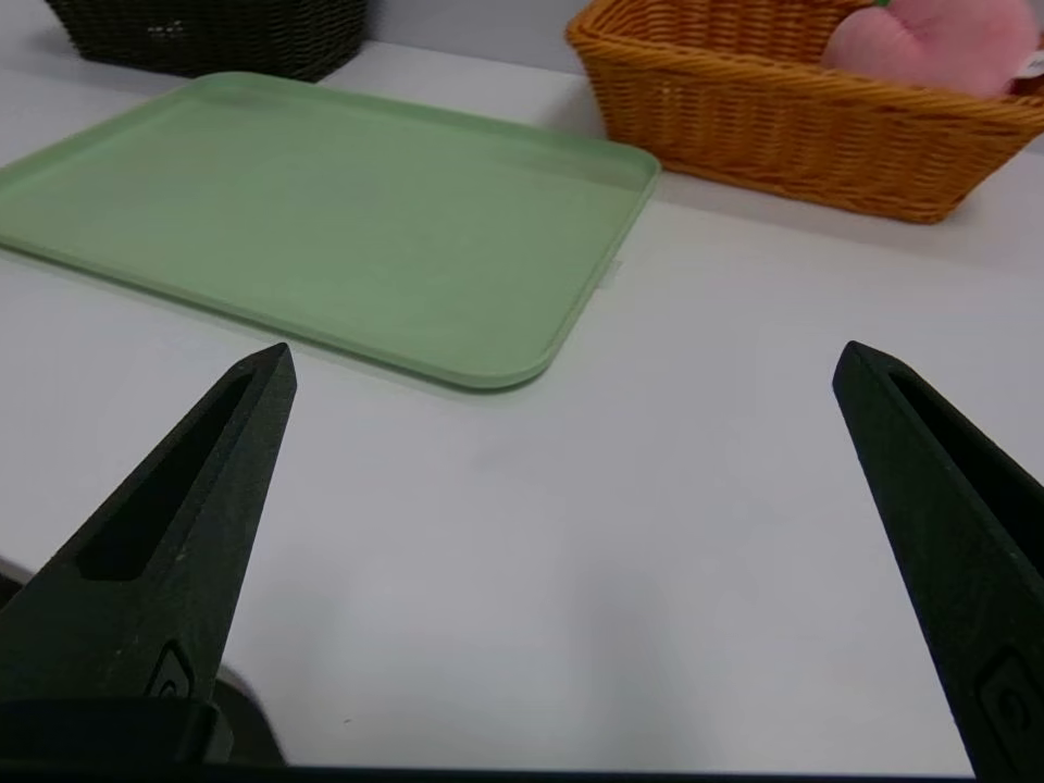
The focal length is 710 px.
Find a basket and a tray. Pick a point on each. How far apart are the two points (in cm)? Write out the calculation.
Basket: at (720, 96), depth ≈ 42.2 cm
Tray: at (401, 230), depth ≈ 41.0 cm
Difference in the image plane ≈ 20.7 cm
Depth difference = 42.2 − 41.0 = 1.2 cm
Distance = √(difference in the image plane² + depth difference²) = √(20.7² + 1.2²) = 20.7 cm
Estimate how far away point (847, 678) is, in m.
0.222
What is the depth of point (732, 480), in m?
0.282
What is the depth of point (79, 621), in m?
0.067
